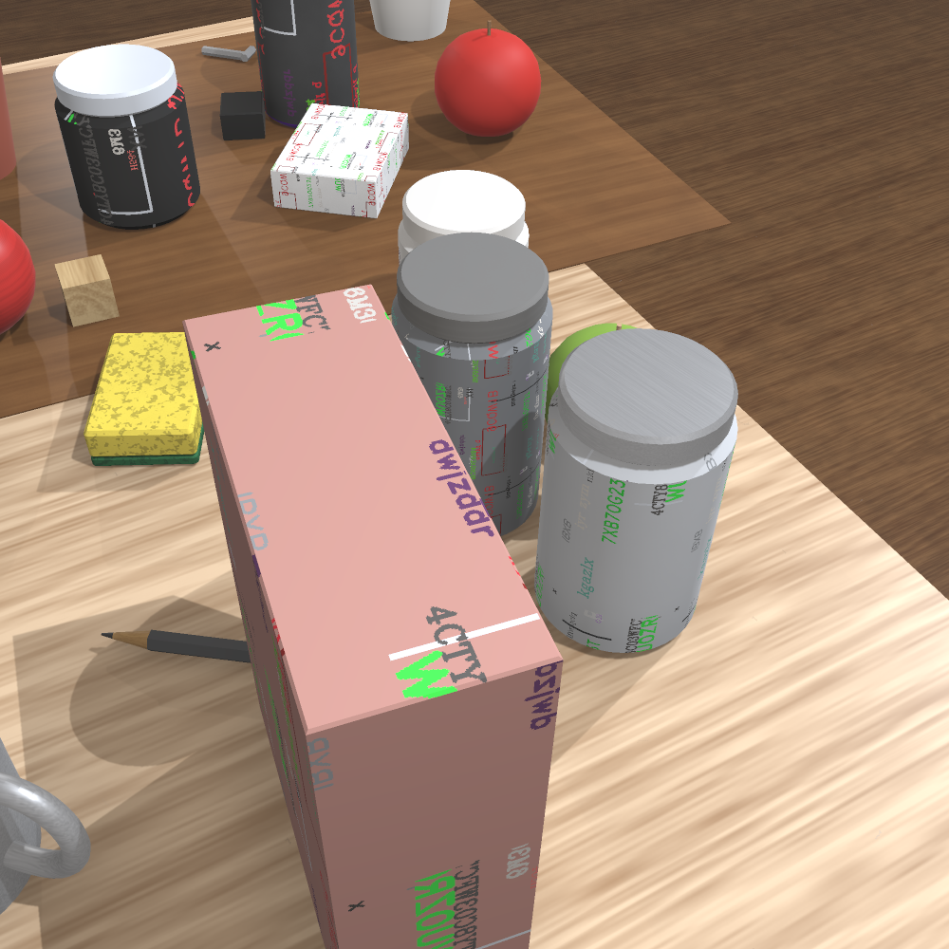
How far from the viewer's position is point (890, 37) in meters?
3.163

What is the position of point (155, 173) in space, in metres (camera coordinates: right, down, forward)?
(-0.205, -0.194, 0.732)

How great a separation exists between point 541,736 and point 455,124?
0.645 metres

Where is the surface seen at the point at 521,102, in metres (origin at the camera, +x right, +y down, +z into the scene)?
(0.034, -0.268, 0.819)

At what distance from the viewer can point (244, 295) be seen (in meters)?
0.709

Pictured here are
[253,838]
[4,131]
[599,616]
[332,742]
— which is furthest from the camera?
[4,131]

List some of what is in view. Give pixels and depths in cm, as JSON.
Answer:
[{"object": "box", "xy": [379, 628], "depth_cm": 26.5}, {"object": "block", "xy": [86, 289], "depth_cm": 67.1}]

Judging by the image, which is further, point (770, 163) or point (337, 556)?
point (770, 163)

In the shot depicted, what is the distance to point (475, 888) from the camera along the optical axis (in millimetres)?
327

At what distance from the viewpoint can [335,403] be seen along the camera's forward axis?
1.056ft

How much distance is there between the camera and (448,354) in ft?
1.574

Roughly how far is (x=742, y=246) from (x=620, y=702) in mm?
2053

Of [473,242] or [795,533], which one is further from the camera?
[795,533]

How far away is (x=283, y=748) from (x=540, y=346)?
212mm

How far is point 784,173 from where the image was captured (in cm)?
262.3

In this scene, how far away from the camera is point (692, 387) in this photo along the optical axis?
44.7 cm

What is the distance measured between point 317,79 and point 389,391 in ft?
1.896

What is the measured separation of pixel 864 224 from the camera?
8.113ft
